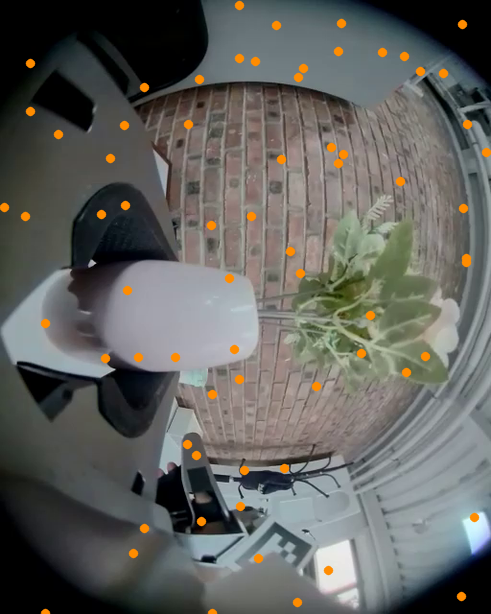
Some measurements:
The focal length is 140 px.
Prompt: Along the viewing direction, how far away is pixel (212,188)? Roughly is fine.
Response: Roughly 0.33 meters from the viewpoint.

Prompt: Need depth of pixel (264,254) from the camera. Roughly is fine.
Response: 0.39 meters from the camera.

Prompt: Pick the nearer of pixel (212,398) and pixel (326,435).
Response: Pixel (212,398) sits closer.

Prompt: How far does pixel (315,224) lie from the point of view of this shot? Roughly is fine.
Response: Somewhere near 0.36 meters.

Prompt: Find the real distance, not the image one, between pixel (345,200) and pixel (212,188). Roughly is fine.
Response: I'd say 0.40 meters.

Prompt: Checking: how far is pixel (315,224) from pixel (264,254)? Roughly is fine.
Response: About 0.18 meters.

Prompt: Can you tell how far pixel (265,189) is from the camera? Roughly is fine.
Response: About 0.33 meters.

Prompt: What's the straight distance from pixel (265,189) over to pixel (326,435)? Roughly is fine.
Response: Estimated: 1.35 meters.

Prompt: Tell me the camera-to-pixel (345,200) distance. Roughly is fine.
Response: Somewhere near 0.33 meters.

